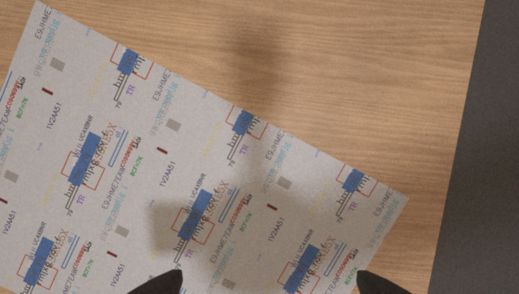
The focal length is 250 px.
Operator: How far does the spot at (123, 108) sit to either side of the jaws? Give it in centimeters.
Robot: 10.4 cm to the left.
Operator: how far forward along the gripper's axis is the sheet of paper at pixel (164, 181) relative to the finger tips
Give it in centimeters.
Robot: About 6.4 cm.
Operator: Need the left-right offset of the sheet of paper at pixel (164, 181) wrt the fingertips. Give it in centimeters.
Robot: 7.7 cm to the left.
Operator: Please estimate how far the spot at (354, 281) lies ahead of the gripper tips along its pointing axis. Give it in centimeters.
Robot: About 5.4 cm.
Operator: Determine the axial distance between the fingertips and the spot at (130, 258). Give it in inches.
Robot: About 2.1 in.
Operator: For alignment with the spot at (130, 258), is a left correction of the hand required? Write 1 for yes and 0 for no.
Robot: 1
